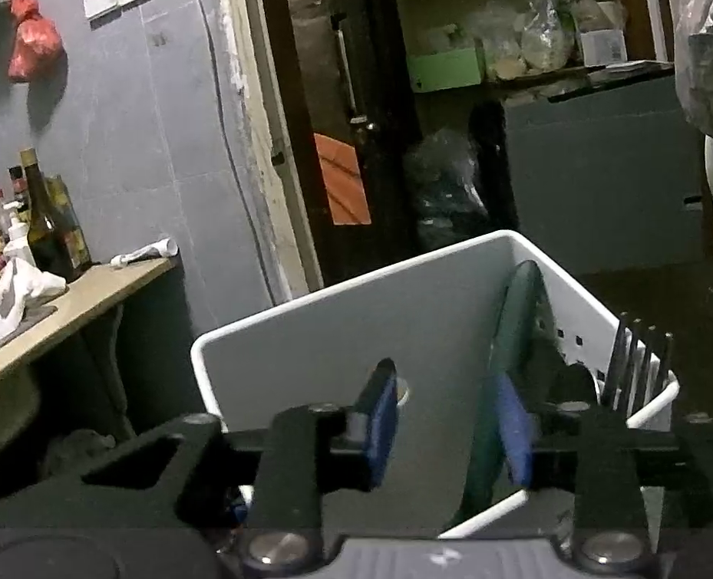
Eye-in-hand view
What is the range offset of point 211,149 behind point 276,392?
Answer: 758 millimeters
What is the range offset of point 338,107 behind point 129,269?
Answer: 607 millimeters
What is the range offset of point 429,66 behind point 104,6?
Answer: 972 millimeters
What's the depth of point 428,439 in this frame?
Answer: 203 millimeters
Measure how far point 129,269 and point 338,107 are from each other.
Answer: 871 millimeters
